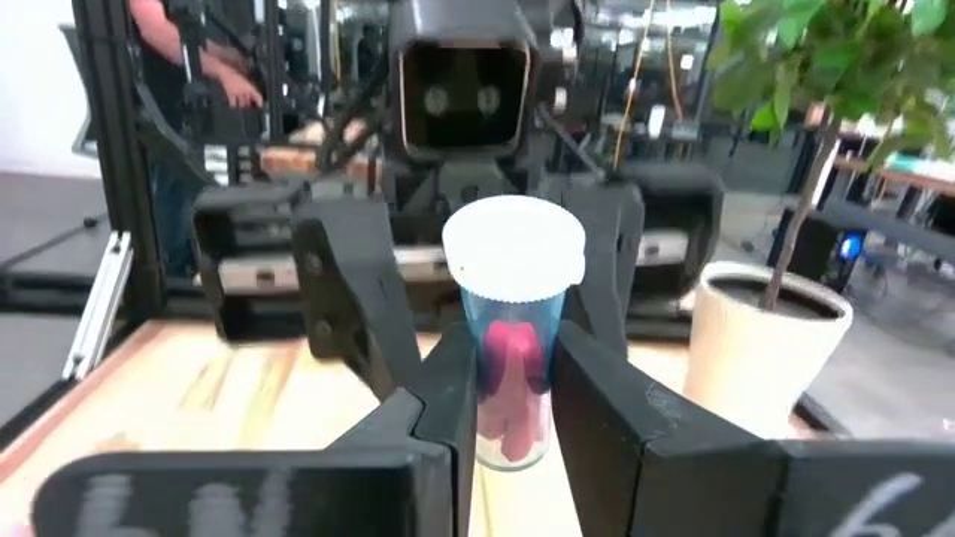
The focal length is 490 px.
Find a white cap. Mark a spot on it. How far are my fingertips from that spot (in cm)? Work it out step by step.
Where the fingertips would meet: at (520, 347), depth ≈ 10.9 cm
White cap: at (512, 236), depth ≈ 8.7 cm
Forward = object depth - fingertip depth = 8.7 - 10.9 = -2.2 cm
Right of the fingertips ≈ -0.4 cm
Down from the fingertips ≈ -2.4 cm
Total distance = sqrt(forward^2 + right^2 + down^2) = sqrt((-2.2)^2 + (-0.4)^2 + (-2.4)^2) = 3.3 cm
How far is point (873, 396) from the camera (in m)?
2.099
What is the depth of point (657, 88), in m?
4.099
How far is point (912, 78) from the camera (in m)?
0.307
